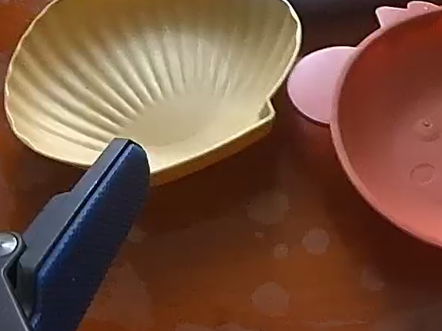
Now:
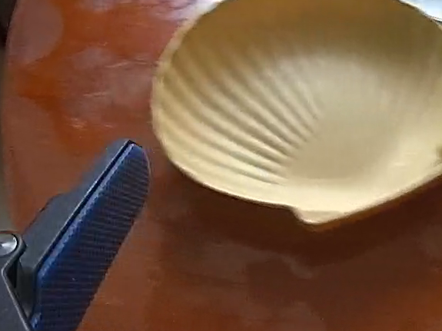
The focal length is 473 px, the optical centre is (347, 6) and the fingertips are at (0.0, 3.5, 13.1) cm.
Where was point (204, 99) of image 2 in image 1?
[55, 79]
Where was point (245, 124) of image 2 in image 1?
[89, 99]
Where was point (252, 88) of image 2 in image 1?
[99, 67]
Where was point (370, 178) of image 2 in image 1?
[194, 143]
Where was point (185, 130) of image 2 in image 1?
[35, 108]
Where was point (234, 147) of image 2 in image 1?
[77, 122]
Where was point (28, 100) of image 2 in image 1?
out of view
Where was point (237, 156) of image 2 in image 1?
[79, 129]
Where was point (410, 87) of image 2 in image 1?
[244, 55]
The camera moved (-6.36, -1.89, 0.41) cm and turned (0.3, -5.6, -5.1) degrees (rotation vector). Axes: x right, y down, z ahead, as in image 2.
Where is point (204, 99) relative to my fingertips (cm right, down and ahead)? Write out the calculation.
Match in image 1: (55, 79)
Lens distortion: too large to triangulate
Depth ≈ 21.9 cm
Right of the camera ≈ -6.9 cm
Down from the camera ≈ 4.5 cm
Offset = (right, down, depth) - fingertips = (-6.9, 4.5, 21.9) - (0.0, 3.5, 13.1) = (-6.9, 1.0, 8.8) cm
Between the fingers? no
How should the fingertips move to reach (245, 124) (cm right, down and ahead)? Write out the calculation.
Match in image 1: (89, 99)
Lens distortion: too large to triangulate
Depth ≈ 21.5 cm
Right of the camera ≈ -4.8 cm
Down from the camera ≈ 5.6 cm
Offset = (right, down, depth) - fingertips = (-4.8, 5.6, 21.5) - (0.0, 3.5, 13.1) = (-4.8, 2.1, 8.4) cm
Between the fingers? no
